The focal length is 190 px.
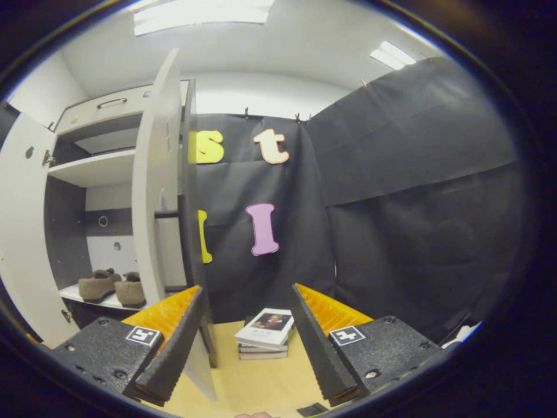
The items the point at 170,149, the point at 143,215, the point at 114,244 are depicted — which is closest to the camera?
the point at 143,215

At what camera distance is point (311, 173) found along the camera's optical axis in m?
1.104

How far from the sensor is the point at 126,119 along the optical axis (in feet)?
1.171

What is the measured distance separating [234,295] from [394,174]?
1.042 m

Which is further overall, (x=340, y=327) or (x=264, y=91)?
(x=264, y=91)

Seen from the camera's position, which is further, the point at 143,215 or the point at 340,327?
the point at 143,215

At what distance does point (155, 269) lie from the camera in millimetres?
137

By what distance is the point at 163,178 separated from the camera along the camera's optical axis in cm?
21.7

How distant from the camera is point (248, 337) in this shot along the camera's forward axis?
0.492 m

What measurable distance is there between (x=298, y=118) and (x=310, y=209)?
2.462ft

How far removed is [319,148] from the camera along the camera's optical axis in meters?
1.093

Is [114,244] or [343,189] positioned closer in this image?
[114,244]

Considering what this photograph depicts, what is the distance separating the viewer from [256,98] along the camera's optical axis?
3.768ft

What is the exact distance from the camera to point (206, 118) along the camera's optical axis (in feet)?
3.168

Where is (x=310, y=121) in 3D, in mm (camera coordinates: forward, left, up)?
(1143, -247, 681)

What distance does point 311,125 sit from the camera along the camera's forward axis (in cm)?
113.4

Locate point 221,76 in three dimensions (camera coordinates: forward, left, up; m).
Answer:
(1.109, 0.391, 1.246)

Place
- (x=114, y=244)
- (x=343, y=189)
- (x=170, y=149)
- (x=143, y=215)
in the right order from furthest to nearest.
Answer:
(x=343, y=189)
(x=114, y=244)
(x=170, y=149)
(x=143, y=215)

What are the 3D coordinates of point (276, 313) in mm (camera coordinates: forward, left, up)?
(662, -12, -491)

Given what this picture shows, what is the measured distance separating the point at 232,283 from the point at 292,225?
476 millimetres

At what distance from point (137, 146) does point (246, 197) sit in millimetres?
809

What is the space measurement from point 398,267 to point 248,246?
79.4 cm

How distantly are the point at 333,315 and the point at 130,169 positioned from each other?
2.065ft
